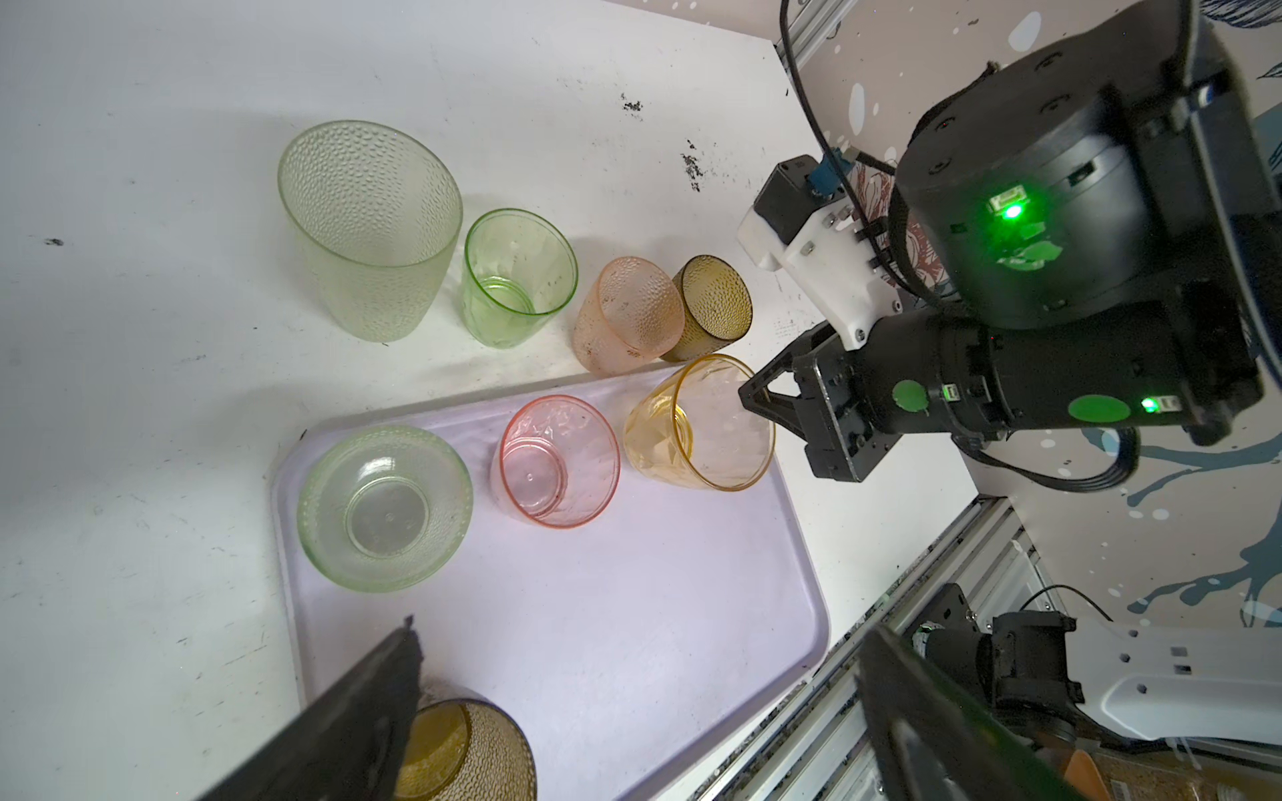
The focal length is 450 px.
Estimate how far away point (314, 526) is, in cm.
20.4
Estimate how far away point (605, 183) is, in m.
0.452
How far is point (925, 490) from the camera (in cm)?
56.3
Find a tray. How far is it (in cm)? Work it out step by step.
Position in the image: (625, 625)
Opposite edges: (289, 639), (811, 561)
Size in the image = sqrt((811 - 289)^2 + (639 - 561)^2) = 528 px
Real size: about 39.6 cm
Distance = focal length * real size / size in the image = 450 * 39.6 / 528 = 33.8 cm
